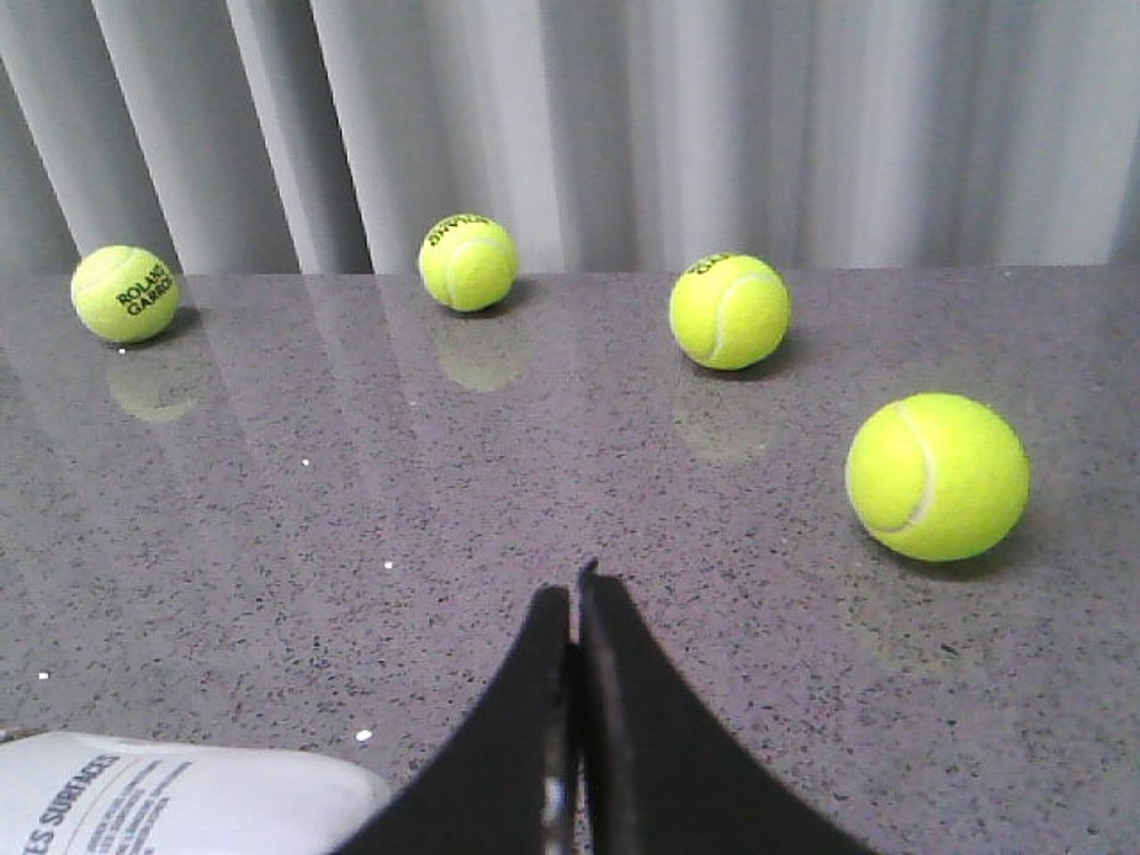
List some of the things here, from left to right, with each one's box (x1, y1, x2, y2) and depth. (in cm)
- yellow tennis ball: [71, 246, 180, 344], 59.5 cm
- yellow tennis ball: [419, 214, 517, 312], 57.9 cm
- yellow tennis ball: [670, 253, 791, 370], 46.6 cm
- yellow tennis ball: [846, 394, 1030, 561], 32.0 cm

